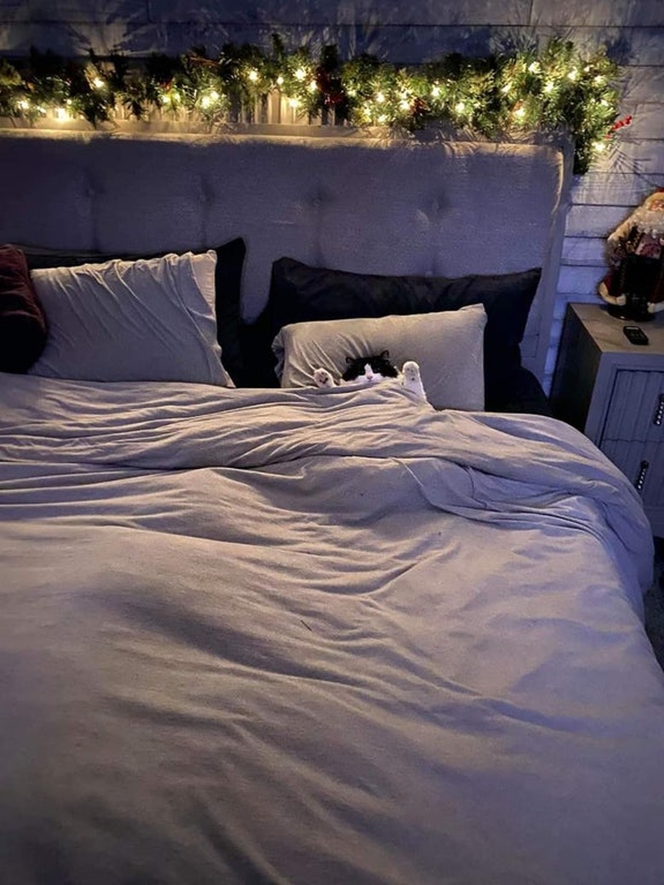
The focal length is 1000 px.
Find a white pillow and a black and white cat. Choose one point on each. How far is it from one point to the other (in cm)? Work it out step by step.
White pillow: pixel (403, 341), depth ≈ 257.4 cm
Black and white cat: pixel (374, 373), depth ≈ 247.3 cm
Gap across the image ≈ 12.0 cm
Depth gap = 257.4 - 247.3 = 10.1 cm
Total distance = sqrt(gap across the image^2 + depth gap^2) = sqrt(12.0^2 + 10.1^2) = 15.7 cm
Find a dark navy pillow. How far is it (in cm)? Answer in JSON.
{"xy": [410, 297], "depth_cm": 274.5}
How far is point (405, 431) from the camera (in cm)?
225.6
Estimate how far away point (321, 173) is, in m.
2.83
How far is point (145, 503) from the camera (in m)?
2.16
